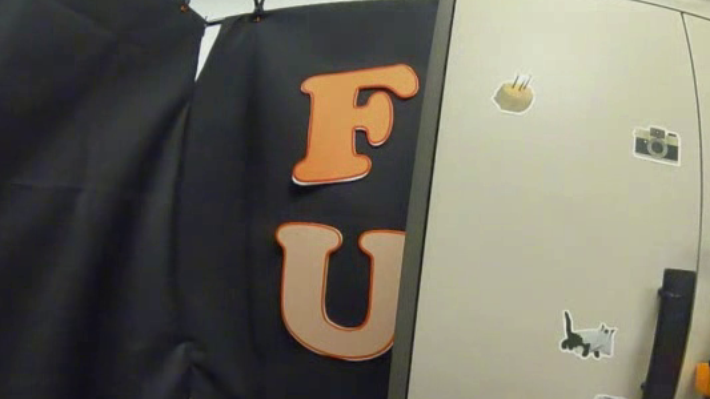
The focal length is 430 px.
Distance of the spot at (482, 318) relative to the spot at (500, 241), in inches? Approximately 3.0in
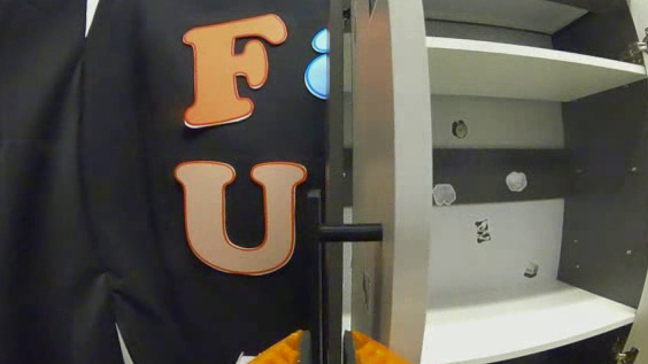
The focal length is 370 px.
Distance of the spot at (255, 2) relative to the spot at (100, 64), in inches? Approximately 16.4in
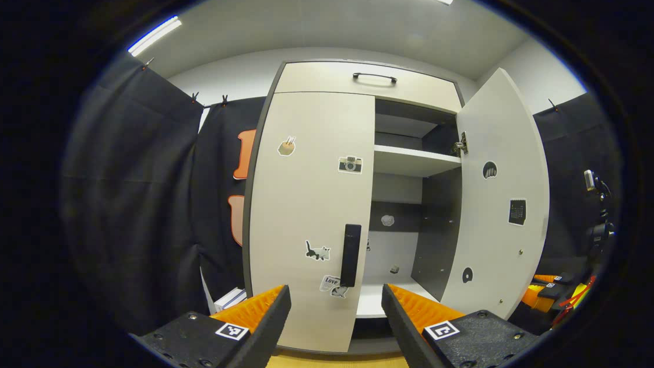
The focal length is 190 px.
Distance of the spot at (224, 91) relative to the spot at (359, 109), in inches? Approximately 46.9in
